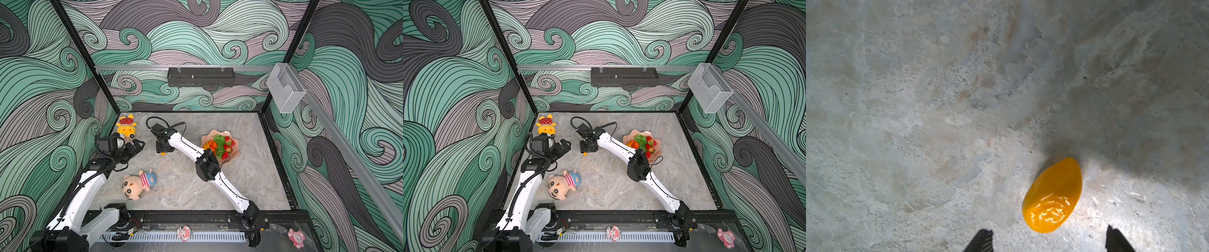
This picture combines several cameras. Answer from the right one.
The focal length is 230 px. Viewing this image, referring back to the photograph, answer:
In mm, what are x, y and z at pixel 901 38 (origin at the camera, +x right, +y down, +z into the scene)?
(-63, -50, 149)

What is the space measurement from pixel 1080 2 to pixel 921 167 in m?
0.14

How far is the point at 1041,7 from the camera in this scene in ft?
0.37

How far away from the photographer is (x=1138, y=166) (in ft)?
0.36

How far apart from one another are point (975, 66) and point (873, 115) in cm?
8.5

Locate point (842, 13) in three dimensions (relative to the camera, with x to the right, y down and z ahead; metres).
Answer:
(-0.103, -0.068, 0.162)

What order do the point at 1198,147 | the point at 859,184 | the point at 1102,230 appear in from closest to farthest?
the point at 1198,147 → the point at 1102,230 → the point at 859,184

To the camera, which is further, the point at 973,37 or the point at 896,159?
the point at 896,159

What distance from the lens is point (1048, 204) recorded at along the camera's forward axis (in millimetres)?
113

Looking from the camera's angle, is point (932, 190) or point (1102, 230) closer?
point (1102, 230)

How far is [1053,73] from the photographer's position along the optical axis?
0.384 ft

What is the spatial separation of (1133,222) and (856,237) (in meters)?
0.21

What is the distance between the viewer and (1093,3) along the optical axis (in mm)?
102

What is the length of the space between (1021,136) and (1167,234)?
3.59 inches

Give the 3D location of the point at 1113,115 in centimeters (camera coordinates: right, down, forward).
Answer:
(5.4, -0.5, 11.0)

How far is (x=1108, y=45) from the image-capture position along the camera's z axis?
0.10 metres

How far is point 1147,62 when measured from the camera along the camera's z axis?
0.10m

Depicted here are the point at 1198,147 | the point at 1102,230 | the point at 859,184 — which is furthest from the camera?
the point at 859,184

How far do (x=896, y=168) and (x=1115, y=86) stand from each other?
0.15 meters

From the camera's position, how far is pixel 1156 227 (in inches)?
4.49

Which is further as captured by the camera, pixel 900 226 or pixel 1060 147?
pixel 900 226

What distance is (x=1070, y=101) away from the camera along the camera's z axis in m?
0.12

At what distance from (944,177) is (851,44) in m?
0.10
